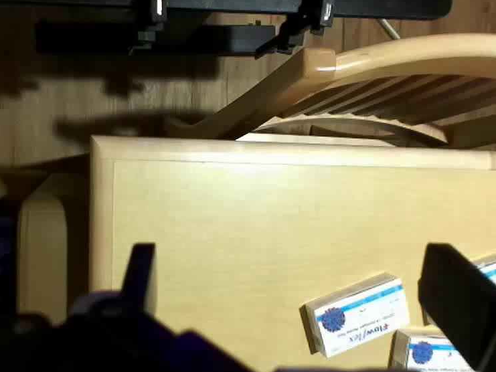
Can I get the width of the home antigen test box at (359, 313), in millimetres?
71
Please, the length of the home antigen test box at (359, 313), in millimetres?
127
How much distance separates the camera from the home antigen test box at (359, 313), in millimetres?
602
